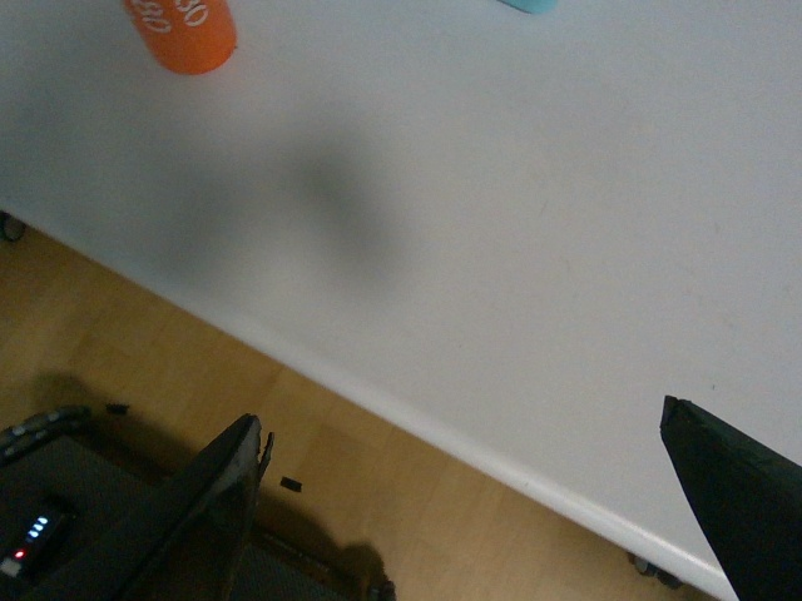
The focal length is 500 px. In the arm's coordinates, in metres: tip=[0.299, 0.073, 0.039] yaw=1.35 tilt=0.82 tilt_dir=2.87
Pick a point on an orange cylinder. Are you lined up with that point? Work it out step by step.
Orange cylinder: pixel (191, 34)
Going straight down, the gripper lands at: (376, 453)
Gap right in the image ≈ -0.104 m
Gap up in the image ≈ 0.179 m
Image right, in the arm's axes = (cos(yaw), sin(yaw)) = (cos(1.35), sin(1.35)) = (0.219, 0.976)
Image up, in the arm's axes = (-sin(yaw), cos(yaw)) = (-0.976, 0.219)
Move = gap right × image right + gap up × image up = -0.104 × (0.219, 0.976) + 0.179 × (-0.976, 0.219) = (-0.197, -0.062) m
Goal = tip + move = (0.299, 0.073) + (-0.197, -0.062) = (0.102, 0.011) m
Length of the move = √((-0.197)² + (-0.062)²) = 0.207 m
Lined up (within 0.02 m)? 0.207 ≥ 0.02, so no
